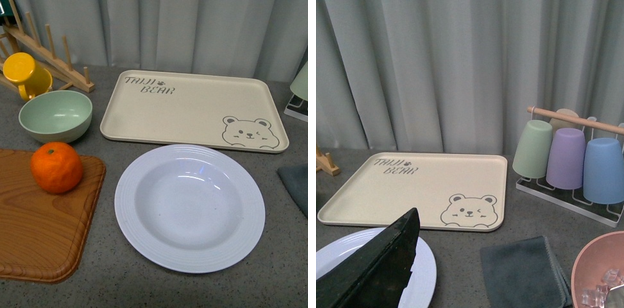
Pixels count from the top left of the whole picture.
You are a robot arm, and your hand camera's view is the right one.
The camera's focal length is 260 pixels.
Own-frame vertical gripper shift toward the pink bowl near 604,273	down
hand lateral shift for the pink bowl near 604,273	145 mm to the right
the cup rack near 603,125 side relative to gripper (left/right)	right
